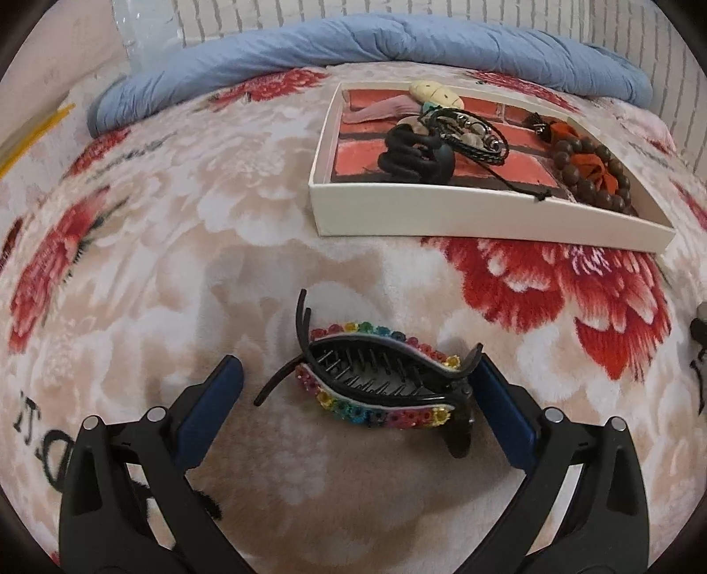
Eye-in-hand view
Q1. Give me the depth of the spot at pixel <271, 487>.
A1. Approx. 81 mm.

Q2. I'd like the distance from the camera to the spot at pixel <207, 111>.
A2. Approx. 376 mm.

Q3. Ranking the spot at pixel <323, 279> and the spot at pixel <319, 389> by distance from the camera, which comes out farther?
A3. The spot at pixel <323, 279>.

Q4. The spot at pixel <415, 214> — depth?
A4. Approx. 134 mm.

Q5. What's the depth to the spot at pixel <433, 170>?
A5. Approx. 136 mm.

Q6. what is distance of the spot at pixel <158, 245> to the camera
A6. Approx. 160 mm.

